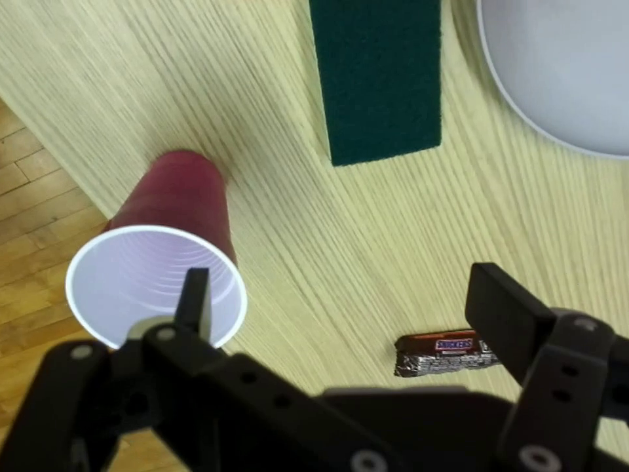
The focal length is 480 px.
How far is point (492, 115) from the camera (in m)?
0.31
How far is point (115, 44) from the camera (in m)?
0.29
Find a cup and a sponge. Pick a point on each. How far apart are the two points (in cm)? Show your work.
Cup: at (141, 264), depth ≈ 28.6 cm
Sponge: at (377, 35), depth ≈ 27.3 cm
Offset across the image ≈ 18.9 cm
Depth offset = 28.6 - 27.3 = 1.3 cm
Distance = √(offset across the image² + depth offset²) = √(18.9² + 1.3²) = 18.9 cm
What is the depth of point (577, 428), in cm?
7.6
